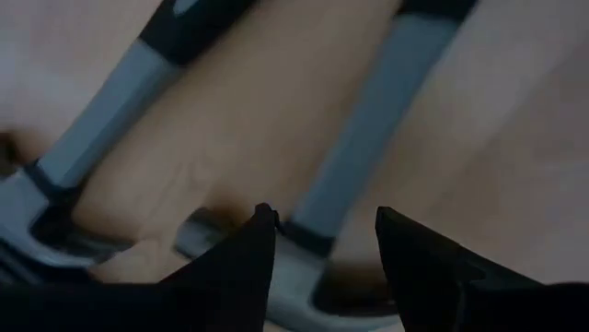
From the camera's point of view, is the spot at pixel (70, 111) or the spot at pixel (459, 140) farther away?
spot at pixel (70, 111)
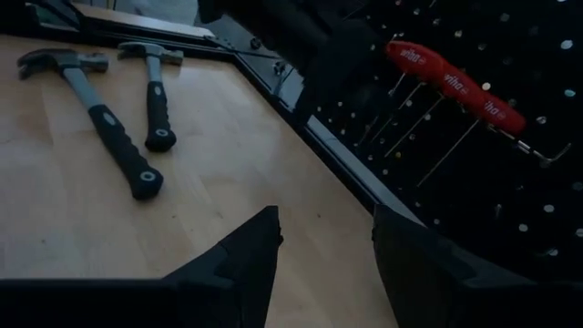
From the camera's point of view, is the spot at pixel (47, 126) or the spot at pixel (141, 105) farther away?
spot at pixel (141, 105)
